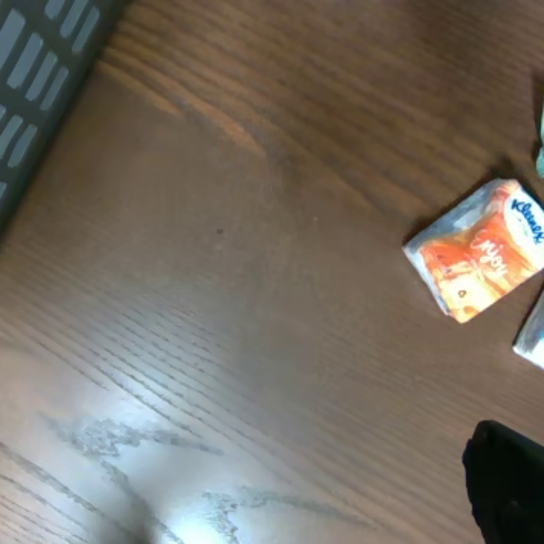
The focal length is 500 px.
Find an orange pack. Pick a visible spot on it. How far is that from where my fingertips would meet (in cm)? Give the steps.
Where the fingertips would meet: at (215, 451), depth ≈ 9.5 cm
Orange pack: at (486, 249), depth ≈ 27.4 cm
Forward = object depth - fingertip depth = 27.4 - 9.5 = 17.9 cm
Right of the fingertips ≈ 14.9 cm
Down from the fingertips ≈ -4.8 cm
Straight-line distance = √(forward² + right² + down²) = √(17.9² + 14.9² + (-4.8)²) = 23.8 cm
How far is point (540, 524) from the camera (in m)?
0.08
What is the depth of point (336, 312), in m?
0.31
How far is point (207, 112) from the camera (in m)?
0.32
